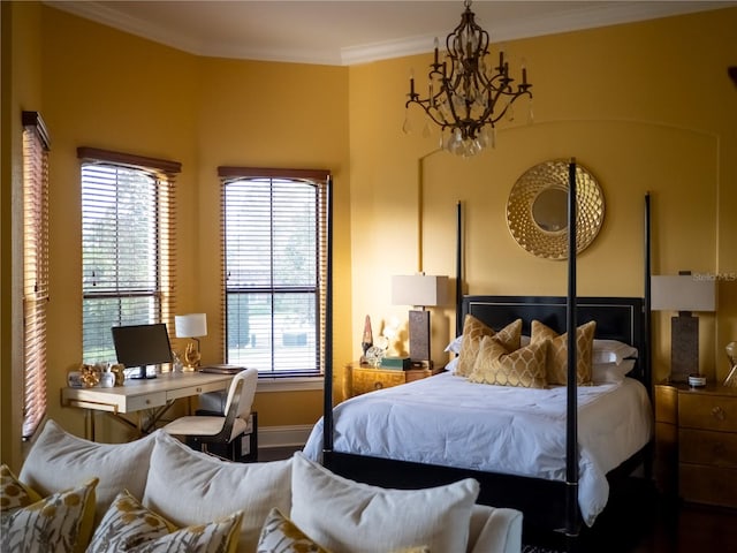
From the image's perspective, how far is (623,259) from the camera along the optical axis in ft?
17.8

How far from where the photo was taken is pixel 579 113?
18.2 ft

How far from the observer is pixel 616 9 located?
5.36 m

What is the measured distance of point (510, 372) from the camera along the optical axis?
16.1 feet

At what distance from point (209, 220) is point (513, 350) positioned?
263 centimetres

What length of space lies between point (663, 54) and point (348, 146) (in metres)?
2.52

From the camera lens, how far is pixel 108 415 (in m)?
5.33

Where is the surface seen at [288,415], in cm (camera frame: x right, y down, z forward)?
(-66, 115, 632)

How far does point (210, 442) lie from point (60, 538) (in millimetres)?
2864

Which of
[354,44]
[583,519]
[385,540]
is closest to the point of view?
[385,540]

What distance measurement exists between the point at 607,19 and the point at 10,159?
13.2 feet

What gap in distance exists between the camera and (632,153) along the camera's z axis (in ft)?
17.7

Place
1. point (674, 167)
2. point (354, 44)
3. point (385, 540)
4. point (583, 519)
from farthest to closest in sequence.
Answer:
point (354, 44)
point (674, 167)
point (583, 519)
point (385, 540)

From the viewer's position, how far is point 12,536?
91.1 inches

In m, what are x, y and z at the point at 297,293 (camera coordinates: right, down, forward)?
(-0.59, 0.14, 6.33)

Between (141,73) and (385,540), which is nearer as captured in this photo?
(385,540)

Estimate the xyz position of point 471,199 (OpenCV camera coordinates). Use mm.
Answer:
(805, -598, 5973)

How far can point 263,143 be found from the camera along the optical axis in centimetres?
626

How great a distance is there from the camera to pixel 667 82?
5273 millimetres

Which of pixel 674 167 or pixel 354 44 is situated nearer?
pixel 674 167

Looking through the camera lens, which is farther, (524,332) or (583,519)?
(524,332)

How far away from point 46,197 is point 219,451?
6.93 ft

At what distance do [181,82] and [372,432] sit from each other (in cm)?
335
